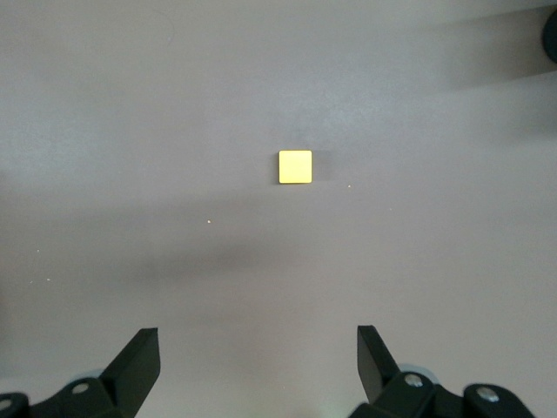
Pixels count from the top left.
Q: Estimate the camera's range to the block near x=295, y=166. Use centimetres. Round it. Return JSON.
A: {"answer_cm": 52}
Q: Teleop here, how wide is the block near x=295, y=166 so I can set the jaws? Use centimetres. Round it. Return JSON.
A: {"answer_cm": 5}
